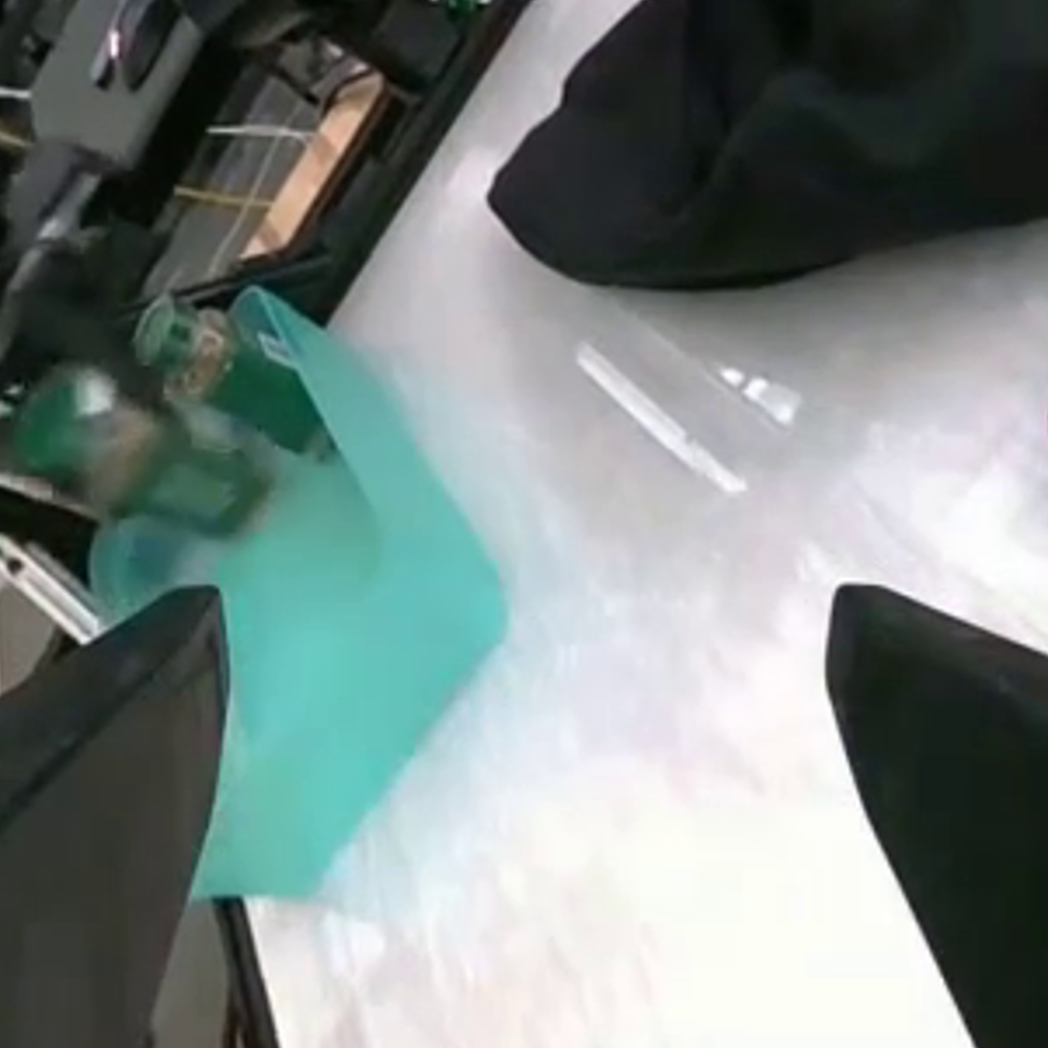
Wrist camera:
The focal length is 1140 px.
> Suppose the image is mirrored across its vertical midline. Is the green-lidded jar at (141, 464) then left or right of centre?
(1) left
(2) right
2
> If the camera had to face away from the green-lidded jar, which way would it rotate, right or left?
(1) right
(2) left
1
